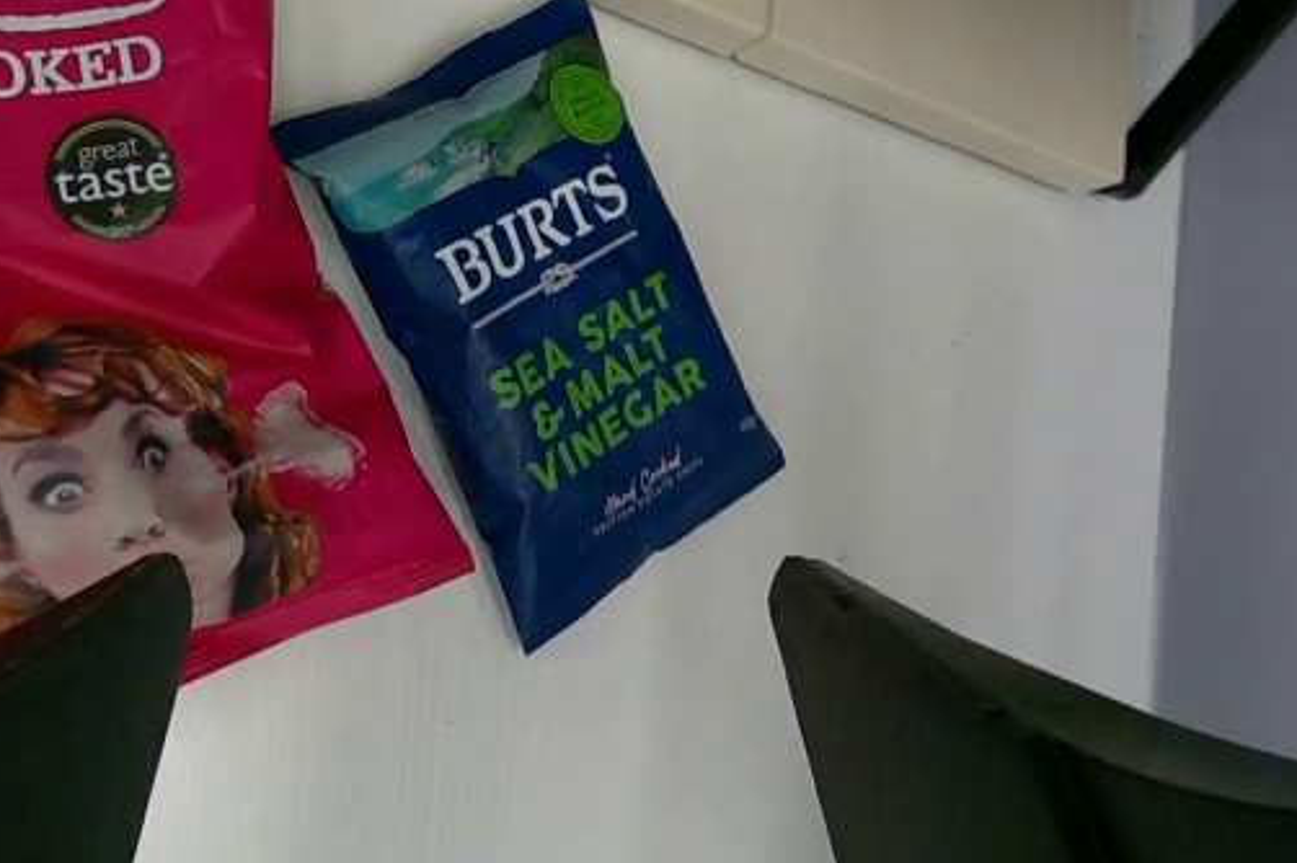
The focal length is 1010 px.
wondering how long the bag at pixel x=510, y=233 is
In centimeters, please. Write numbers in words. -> nineteen centimetres
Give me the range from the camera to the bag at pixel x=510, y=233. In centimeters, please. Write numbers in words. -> thirty-three centimetres
